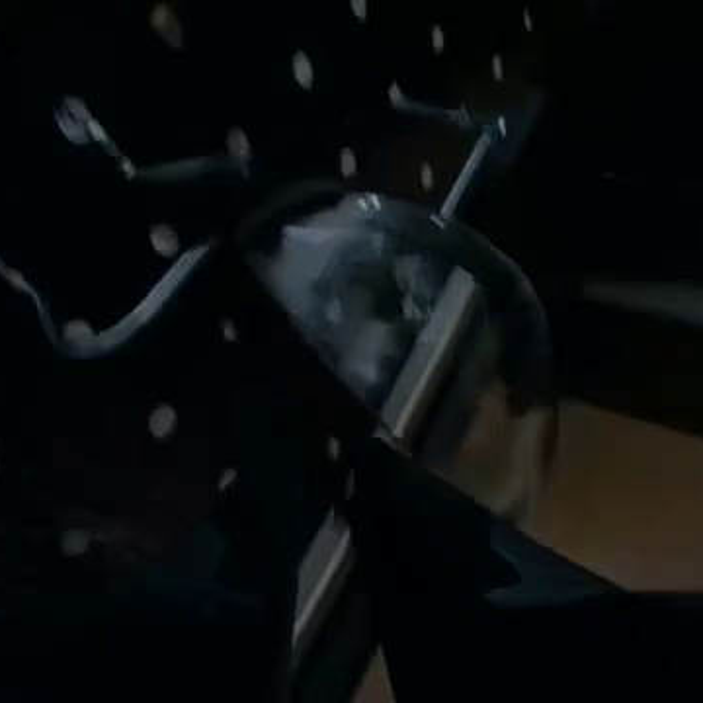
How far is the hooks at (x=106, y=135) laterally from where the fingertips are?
Left: 4.6 cm.

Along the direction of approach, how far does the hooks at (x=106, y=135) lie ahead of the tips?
Roughly 4.6 cm.

